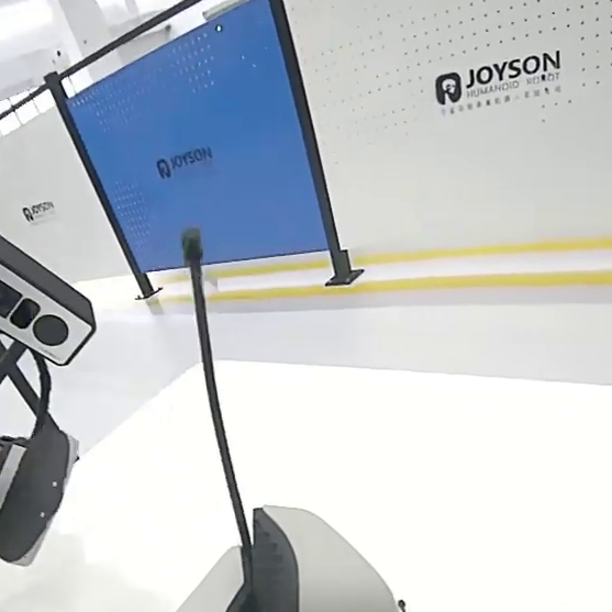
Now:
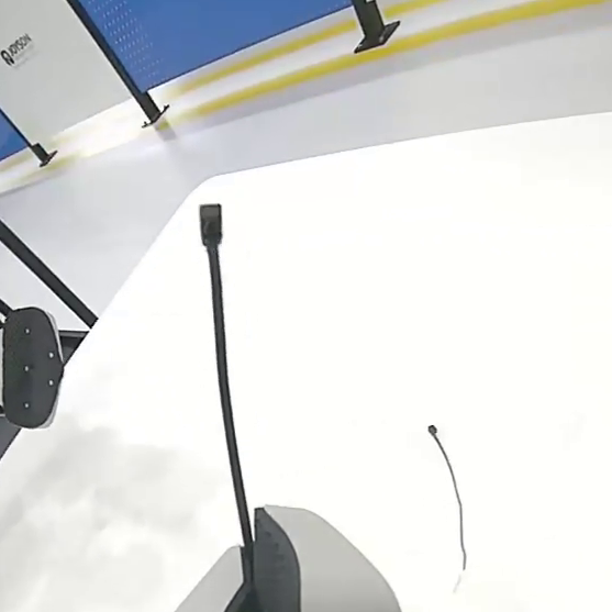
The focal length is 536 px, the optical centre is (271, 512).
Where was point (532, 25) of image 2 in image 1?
[475, 285]
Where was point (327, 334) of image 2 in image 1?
[311, 505]
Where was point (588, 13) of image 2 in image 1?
[519, 285]
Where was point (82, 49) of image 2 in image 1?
[100, 220]
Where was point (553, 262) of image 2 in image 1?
[505, 480]
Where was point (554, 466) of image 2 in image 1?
out of view
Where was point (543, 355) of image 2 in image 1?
[498, 554]
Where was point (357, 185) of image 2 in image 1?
[345, 388]
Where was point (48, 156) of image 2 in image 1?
hidden
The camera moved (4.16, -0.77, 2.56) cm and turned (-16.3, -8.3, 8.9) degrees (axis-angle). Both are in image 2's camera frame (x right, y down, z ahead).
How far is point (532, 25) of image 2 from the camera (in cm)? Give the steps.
Same point in image 1: (475, 285)
Lens distortion: too large to triangulate
Depth by eye ~ 131.3 cm
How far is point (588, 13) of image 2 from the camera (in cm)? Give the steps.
Same point in image 1: (519, 285)
Lens distortion: too large to triangulate
Depth by eye ~ 122.5 cm
